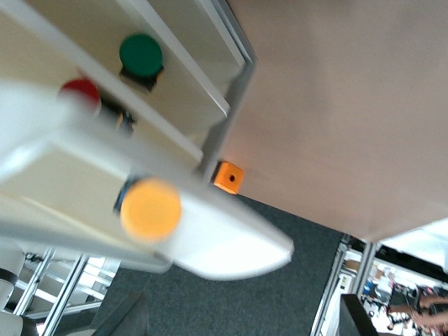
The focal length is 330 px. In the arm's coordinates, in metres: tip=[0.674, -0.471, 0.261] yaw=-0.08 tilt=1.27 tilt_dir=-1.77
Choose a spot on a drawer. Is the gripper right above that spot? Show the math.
Drawer: pixel (220, 252)
Where the gripper would land: above the image
Offset right in the image ≈ -0.041 m
Offset up in the image ≈ -0.133 m
Image right, in the arm's axes = (cos(yaw), sin(yaw)) = (cos(-0.08), sin(-0.08)) = (0.997, -0.080)
Image up, in the arm's axes = (-sin(yaw), cos(yaw)) = (0.080, 0.997)
Move = offset right · image right + offset up · image up = -0.041 · (0.997, -0.080) + (-0.133) · (0.080, 0.997) = (-0.052, -0.129) m
New position = tip + move = (0.674, -0.471) + (-0.052, -0.129) = (0.622, -0.600) m
Distance to move = √((-0.052)² + (-0.129)²) = 0.139 m
Lined up (within 0.02 m)? 0.139 ≥ 0.02, so no
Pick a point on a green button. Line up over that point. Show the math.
Green button: pixel (141, 53)
Where the gripper would land: above the image
Offset right in the image ≈ -0.174 m
Offset up in the image ≈ -0.095 m
Image right, in the arm's axes = (cos(yaw), sin(yaw)) = (cos(-0.08), sin(-0.08)) = (0.997, -0.080)
Image up, in the arm's axes = (-sin(yaw), cos(yaw)) = (0.080, 0.997)
Move = offset right · image right + offset up · image up = -0.174 · (0.997, -0.080) + (-0.095) · (0.080, 0.997) = (-0.181, -0.081) m
New position = tip + move = (0.674, -0.471) + (-0.181, -0.081) = (0.493, -0.552) m
Distance to move = √((-0.181)² + (-0.081)²) = 0.198 m
Lined up to begin with (within 0.02 m)? 0.198 ≥ 0.02, so no
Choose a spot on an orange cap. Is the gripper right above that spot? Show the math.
Orange cap: pixel (150, 210)
Where the gripper would land: above the image
Offset right in the image ≈ -0.080 m
Offset up in the image ≈ -0.036 m
Image right, in the arm's axes = (cos(yaw), sin(yaw)) = (cos(-0.08), sin(-0.08)) = (0.997, -0.080)
Image up, in the arm's axes = (-sin(yaw), cos(yaw)) = (0.080, 0.997)
Move = offset right · image right + offset up · image up = -0.080 · (0.997, -0.080) + (-0.036) · (0.080, 0.997) = (-0.083, -0.029) m
New position = tip + move = (0.674, -0.471) + (-0.083, -0.029) = (0.591, -0.500) m
Distance to move = √((-0.083)² + (-0.029)²) = 0.088 m
Lined up (within 0.02 m)? 0.088 ≥ 0.02, so no
